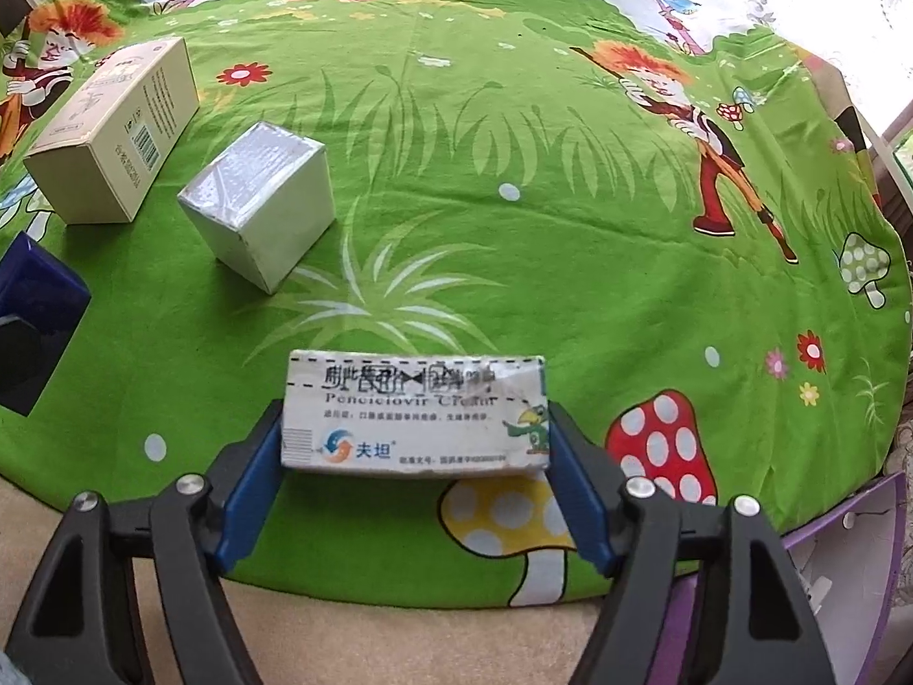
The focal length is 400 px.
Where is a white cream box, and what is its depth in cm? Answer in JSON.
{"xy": [415, 414], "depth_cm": 10.1}
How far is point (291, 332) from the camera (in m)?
0.135
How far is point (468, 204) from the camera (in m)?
0.169
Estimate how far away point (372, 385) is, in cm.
10.3
